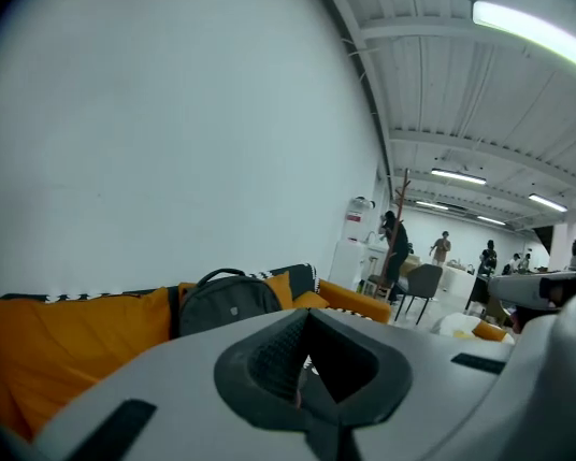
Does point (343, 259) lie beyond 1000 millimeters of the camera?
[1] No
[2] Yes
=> [2] Yes
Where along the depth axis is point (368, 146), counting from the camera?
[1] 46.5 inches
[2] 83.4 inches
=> [2] 83.4 inches
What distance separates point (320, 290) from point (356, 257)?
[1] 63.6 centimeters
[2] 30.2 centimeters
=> [1] 63.6 centimeters
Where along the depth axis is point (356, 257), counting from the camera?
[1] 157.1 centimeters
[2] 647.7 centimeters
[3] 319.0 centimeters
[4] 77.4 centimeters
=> [1] 157.1 centimeters
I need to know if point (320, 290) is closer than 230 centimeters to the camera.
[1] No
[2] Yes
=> [2] Yes
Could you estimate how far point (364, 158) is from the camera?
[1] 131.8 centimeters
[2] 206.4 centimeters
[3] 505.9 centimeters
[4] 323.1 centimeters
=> [2] 206.4 centimeters
